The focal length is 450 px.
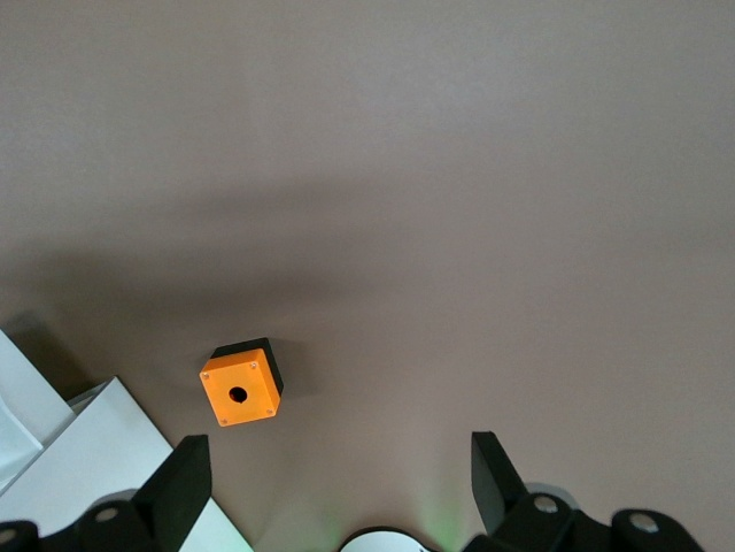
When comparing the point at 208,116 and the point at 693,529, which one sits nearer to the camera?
the point at 208,116

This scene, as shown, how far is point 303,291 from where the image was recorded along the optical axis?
1.814 feet

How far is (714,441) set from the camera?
63.5 centimetres

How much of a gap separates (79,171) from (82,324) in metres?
0.194

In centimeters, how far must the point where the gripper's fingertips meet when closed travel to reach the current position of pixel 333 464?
52.1

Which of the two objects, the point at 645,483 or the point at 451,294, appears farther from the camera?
the point at 645,483

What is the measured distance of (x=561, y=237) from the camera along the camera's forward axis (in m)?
0.533

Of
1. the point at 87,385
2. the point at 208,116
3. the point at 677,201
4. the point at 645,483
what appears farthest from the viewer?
the point at 645,483

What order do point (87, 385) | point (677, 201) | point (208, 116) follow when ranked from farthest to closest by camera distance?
point (87, 385) → point (677, 201) → point (208, 116)

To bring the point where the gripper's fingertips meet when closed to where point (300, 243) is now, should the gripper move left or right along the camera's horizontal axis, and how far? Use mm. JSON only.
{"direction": "left", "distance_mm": 73}

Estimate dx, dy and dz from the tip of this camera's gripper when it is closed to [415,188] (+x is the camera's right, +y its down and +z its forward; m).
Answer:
(0.063, -0.163, 0.349)

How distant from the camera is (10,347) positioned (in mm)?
481

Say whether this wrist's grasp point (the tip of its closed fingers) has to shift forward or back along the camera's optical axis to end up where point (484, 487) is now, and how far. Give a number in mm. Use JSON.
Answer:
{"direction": "back", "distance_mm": 27}

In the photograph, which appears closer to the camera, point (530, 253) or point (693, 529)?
point (530, 253)

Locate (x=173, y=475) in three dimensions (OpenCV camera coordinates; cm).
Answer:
(-5.5, 5.5, 12.3)

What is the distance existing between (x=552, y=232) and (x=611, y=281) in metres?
0.103

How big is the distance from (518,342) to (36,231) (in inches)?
23.99

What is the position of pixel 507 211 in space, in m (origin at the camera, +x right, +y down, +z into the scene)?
(0.161, -0.079, 0.522)

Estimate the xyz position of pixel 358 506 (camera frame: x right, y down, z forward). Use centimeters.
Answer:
(-1.7, 34.5, 66.7)

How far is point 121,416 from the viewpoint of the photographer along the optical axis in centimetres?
55.4

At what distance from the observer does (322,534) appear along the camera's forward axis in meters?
0.685

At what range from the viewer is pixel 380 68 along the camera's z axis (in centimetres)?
47.1

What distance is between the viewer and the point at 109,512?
0.344 ft

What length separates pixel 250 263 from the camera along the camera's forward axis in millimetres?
540

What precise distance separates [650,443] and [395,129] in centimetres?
57.0

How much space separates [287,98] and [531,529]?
474 mm

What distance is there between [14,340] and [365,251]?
0.468m
